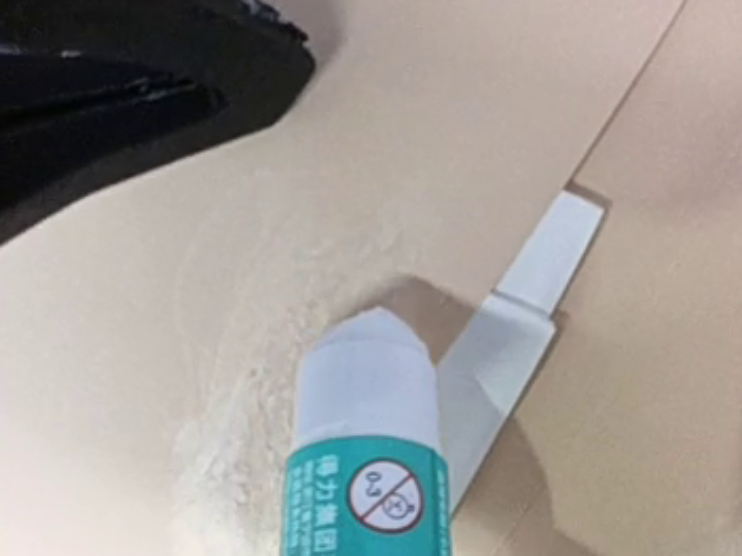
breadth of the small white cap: 19 millimeters
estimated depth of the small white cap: 95 millimeters
